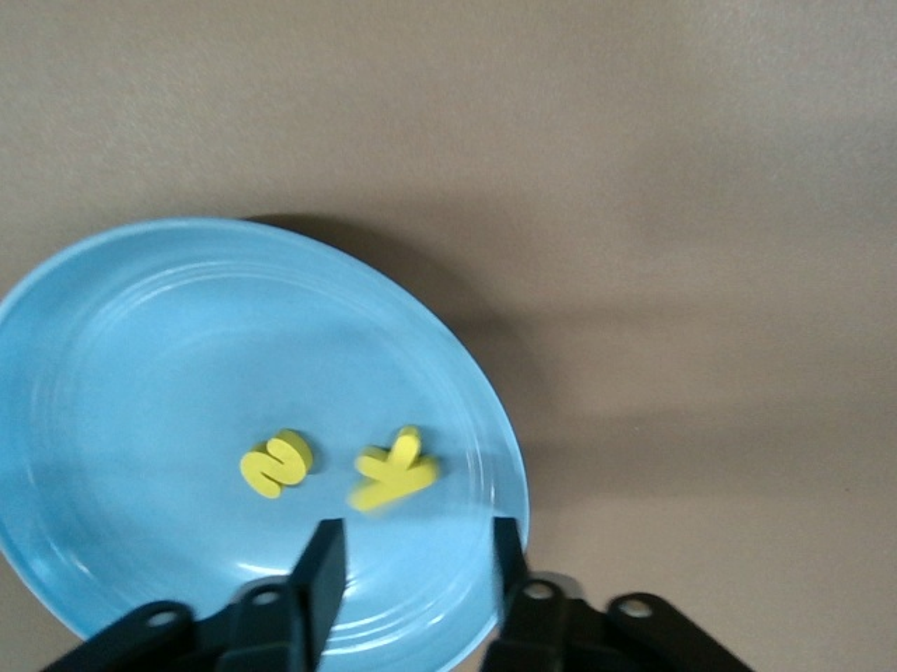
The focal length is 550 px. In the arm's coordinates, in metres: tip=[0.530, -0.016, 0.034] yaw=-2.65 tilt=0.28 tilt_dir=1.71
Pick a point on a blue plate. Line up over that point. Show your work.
Blue plate: at (140, 324)
Going straight down, the gripper lands at: (432, 485)
Offset right in the picture ≈ -0.099 m
Offset up in the picture ≈ 0.059 m
Picture right, in the arm's axes = (cos(yaw), sin(yaw)) = (cos(-2.65), sin(-2.65)) = (-0.882, -0.472)
Picture up, in the arm's axes = (-sin(yaw), cos(yaw)) = (0.472, -0.882)
Move = offset right · picture right + offset up · picture up = -0.099 · (-0.882, -0.472) + 0.059 · (0.472, -0.882) = (0.115, -0.005) m
Goal = tip + move = (0.530, -0.016) + (0.115, -0.005) = (0.645, -0.021) m
Length of the move = √(0.115² + (-0.005)²) = 0.115 m
Already lined up (within 0.02 m)? 0.115 ≥ 0.02, so no
